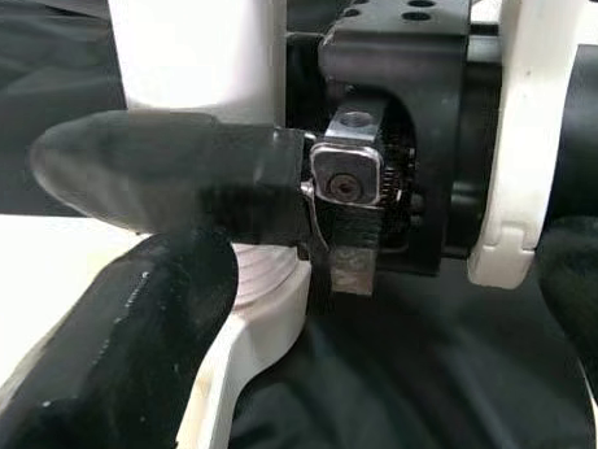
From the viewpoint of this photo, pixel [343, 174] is 9.0 cm away.
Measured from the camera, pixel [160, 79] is 11.5 cm away.
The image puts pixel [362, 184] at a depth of 9.1 cm.
